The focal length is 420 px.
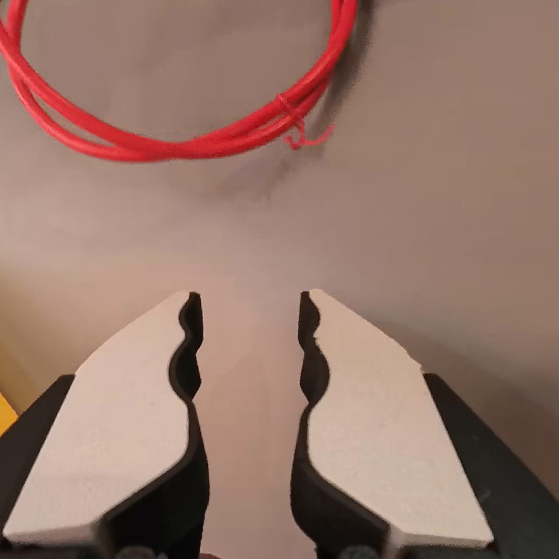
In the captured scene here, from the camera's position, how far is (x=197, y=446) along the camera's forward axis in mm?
71

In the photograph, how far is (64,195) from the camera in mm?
248

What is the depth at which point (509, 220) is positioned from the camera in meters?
0.158

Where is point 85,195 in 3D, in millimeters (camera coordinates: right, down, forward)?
(-112, -45, 241)

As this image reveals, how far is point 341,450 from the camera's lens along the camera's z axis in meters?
0.072

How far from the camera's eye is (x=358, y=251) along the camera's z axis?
176mm

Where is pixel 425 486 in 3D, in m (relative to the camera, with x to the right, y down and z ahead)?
(0.023, 0.034, 0.067)

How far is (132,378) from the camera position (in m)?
0.087

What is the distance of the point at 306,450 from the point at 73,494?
0.128 ft

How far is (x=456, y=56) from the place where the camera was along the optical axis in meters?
0.177

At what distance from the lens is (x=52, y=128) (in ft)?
0.583

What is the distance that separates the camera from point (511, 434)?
0.469 feet

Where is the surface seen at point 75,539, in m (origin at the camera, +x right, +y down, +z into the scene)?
(-0.030, 0.038, 0.055)
